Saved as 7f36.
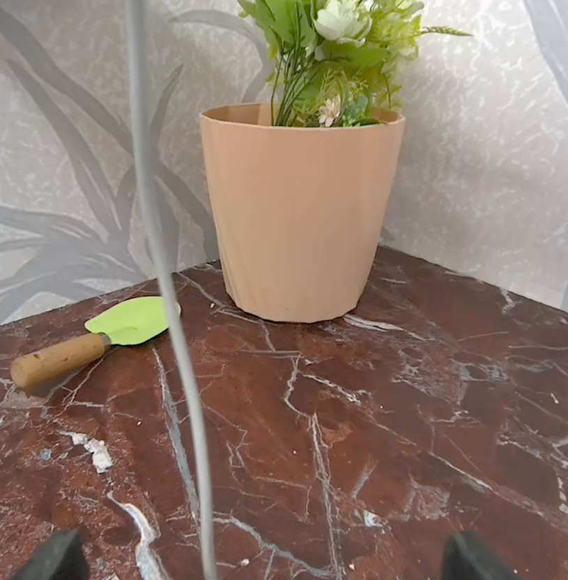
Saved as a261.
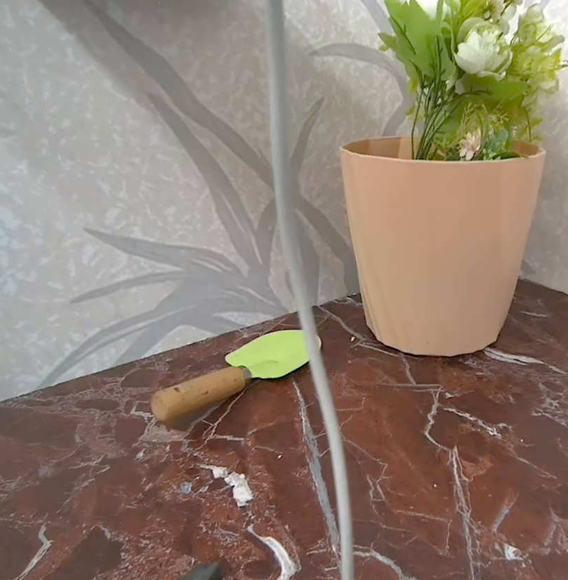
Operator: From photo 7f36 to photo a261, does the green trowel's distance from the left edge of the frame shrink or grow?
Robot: grow
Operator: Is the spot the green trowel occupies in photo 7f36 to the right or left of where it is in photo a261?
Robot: left
